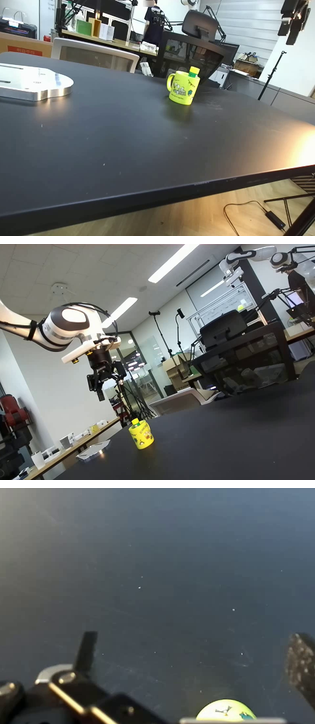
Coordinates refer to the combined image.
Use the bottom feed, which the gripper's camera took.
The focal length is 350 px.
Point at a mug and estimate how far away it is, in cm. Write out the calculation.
Location: (225, 709)
Endpoints: (202, 709), (252, 711)
Size in pixels = √((252 − 202)² + (711 − 709)²) = 50 px
True size ≈ 6.4 cm
Distance = focal length × true size / size in pixels = 350 × 6.4 / 50 = 44.8 cm
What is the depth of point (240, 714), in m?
0.443
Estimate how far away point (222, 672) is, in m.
0.453
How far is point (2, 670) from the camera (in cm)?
43.5
